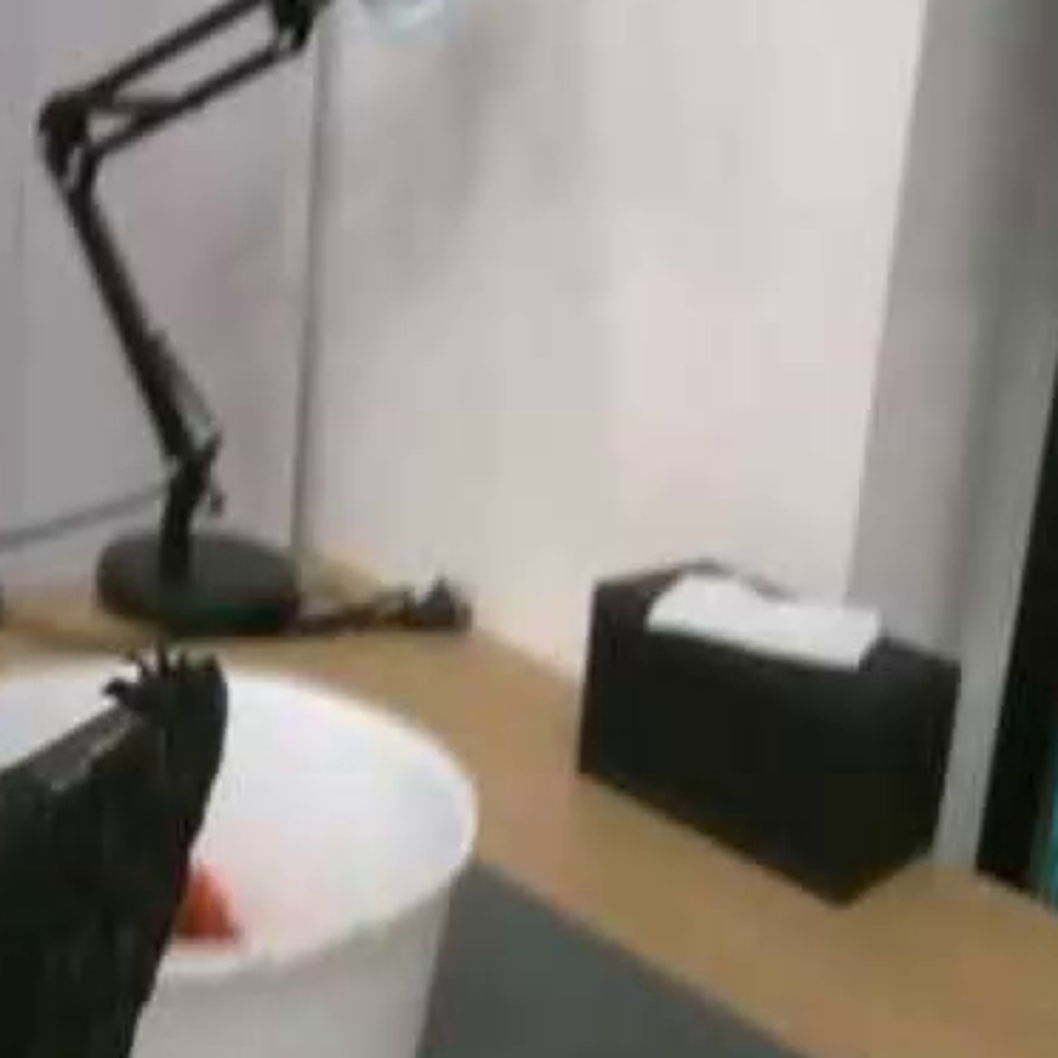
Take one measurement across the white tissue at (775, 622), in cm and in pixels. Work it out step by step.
Physical size ≈ 13.2 cm
Edge pixels: (662, 596), (872, 645)
Size in pixels = √((872 − 662)² + (645 − 596)²) = 216 px
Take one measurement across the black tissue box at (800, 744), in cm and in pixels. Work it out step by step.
Physical size ≈ 22.9 cm
Edge pixels: (586, 661), (941, 800)
Size in pixels = √((941 − 586)² + (800 − 661)²) = 381 px
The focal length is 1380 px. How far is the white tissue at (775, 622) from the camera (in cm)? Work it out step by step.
Depth = focal length × physical size ÷ size in pixels = 1380 × 13.2 ÷ 216 = 84.3 cm
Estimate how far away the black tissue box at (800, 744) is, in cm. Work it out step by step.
Depth = focal length × physical size ÷ size in pixels = 1380 × 22.9 ÷ 381 = 82.9 cm
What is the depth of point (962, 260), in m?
0.94
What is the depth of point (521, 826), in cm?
81.8
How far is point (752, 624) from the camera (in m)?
0.82
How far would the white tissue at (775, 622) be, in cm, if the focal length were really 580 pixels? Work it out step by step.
Depth = focal length × physical size ÷ size in pixels = 580 × 13.2 ÷ 216 = 35.4 cm
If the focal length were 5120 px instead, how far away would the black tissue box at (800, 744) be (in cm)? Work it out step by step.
Depth = focal length × physical size ÷ size in pixels = 5120 × 22.9 ÷ 381 = 307.7 cm
